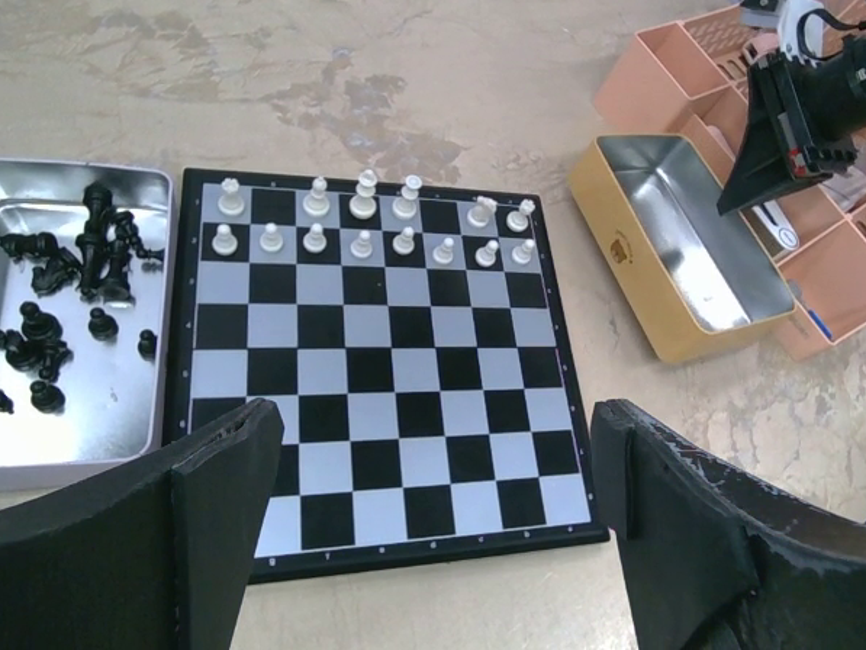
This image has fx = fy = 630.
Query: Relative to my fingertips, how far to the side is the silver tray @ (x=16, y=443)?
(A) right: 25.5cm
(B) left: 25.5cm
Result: B
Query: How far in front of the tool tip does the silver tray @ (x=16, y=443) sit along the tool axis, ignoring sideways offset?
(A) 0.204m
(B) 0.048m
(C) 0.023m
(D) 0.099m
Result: D
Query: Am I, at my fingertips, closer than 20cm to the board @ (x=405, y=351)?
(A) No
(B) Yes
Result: A
